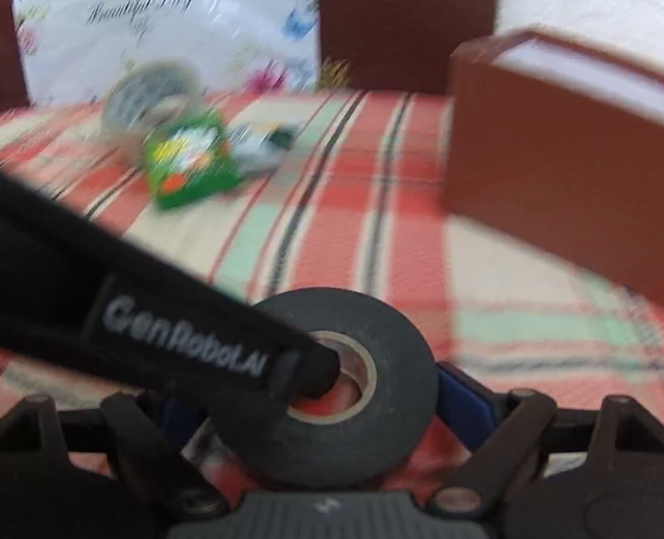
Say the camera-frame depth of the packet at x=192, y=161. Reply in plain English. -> In camera coordinates, the packet at x=192, y=161 has a depth of 275 mm.
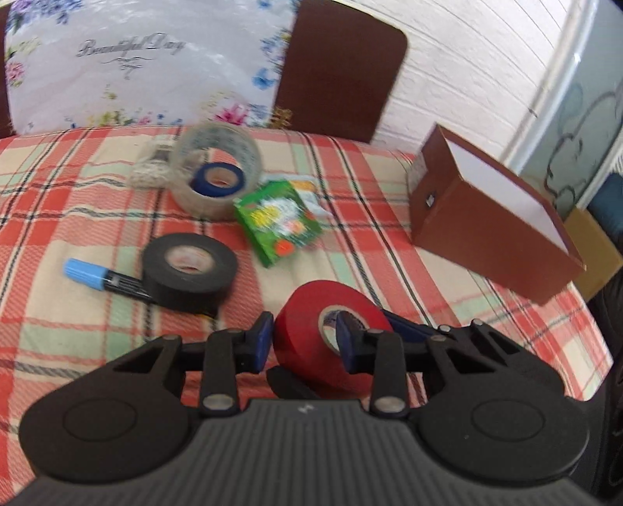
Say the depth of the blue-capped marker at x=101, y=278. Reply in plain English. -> In camera coordinates, the blue-capped marker at x=101, y=278 has a depth of 175 mm.
